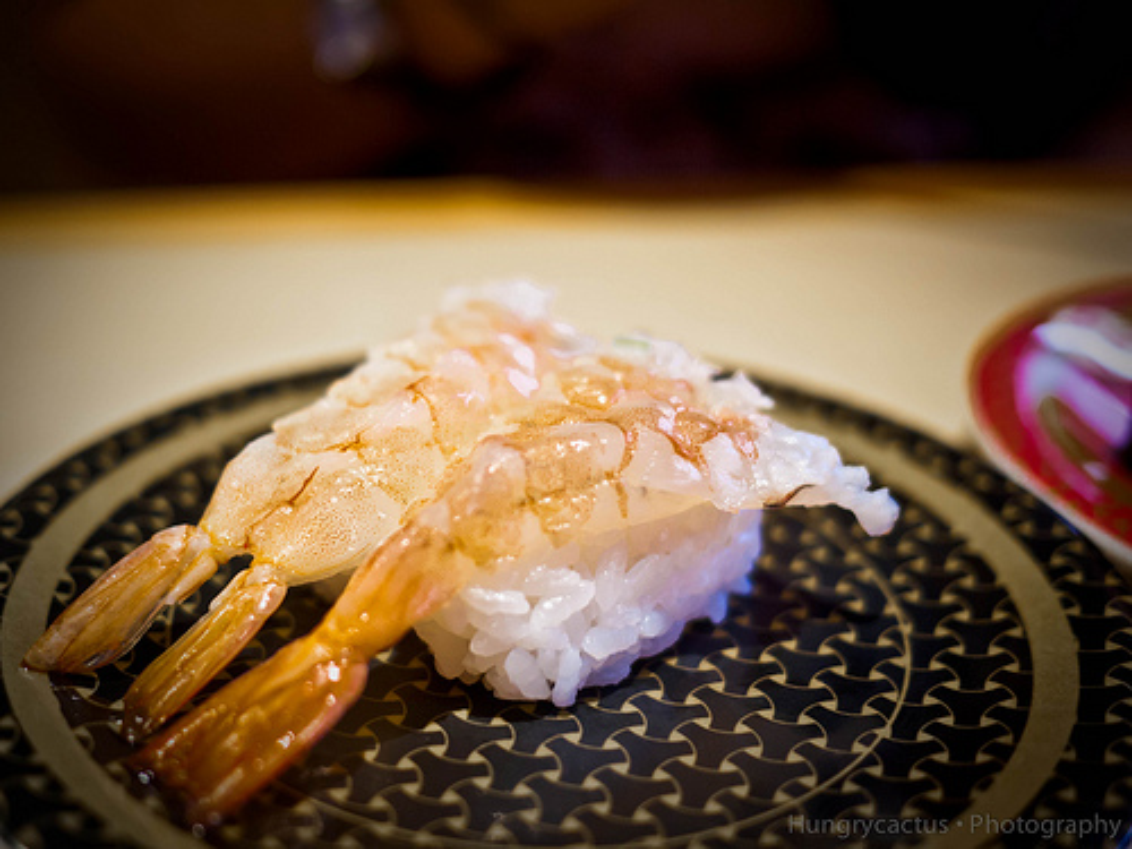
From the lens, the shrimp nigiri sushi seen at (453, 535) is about 12.2 centimetres away.
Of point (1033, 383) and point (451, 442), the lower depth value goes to point (451, 442).
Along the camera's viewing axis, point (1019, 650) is 13.0 centimetres out.
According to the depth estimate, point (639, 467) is 12.8 centimetres from the camera.
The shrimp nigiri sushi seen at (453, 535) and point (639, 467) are 1.9 centimetres apart.
